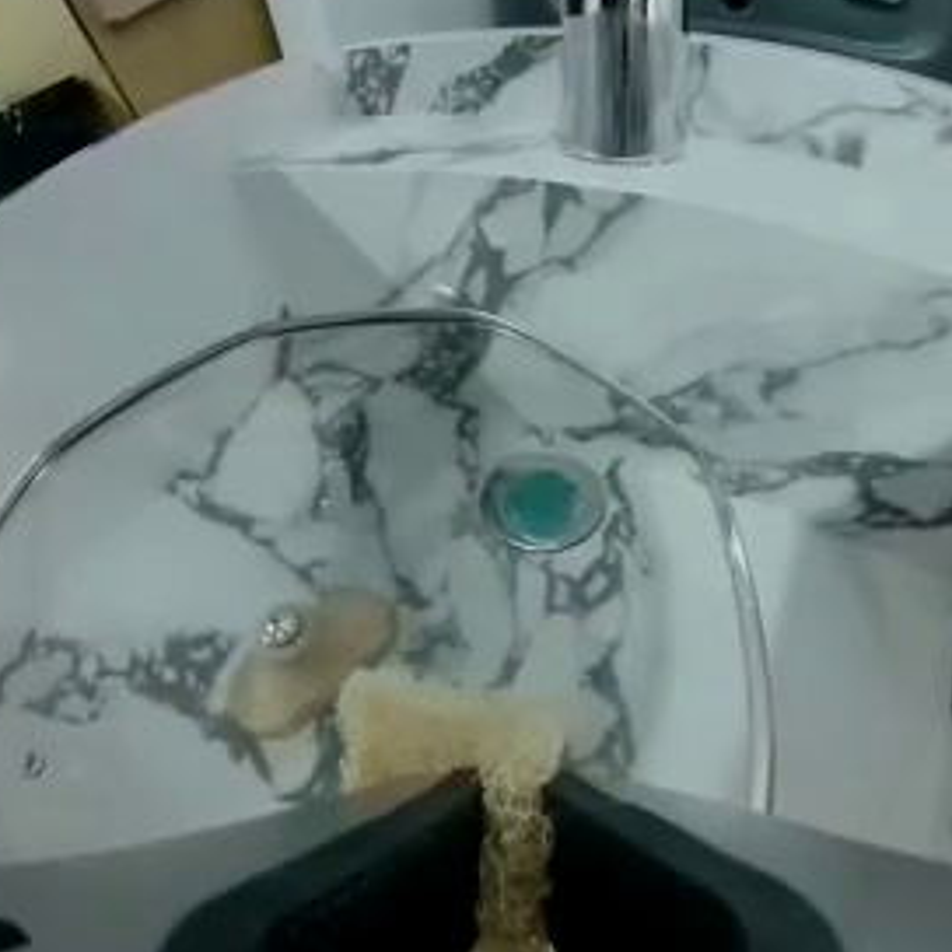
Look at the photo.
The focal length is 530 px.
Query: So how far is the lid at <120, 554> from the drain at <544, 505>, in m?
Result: 0.221m
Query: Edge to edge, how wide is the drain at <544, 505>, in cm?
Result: 5.8cm
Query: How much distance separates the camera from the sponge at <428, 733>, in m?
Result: 0.107m
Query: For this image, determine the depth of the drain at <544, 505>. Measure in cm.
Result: 24.1cm
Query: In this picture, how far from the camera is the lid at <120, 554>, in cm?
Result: 24.1cm
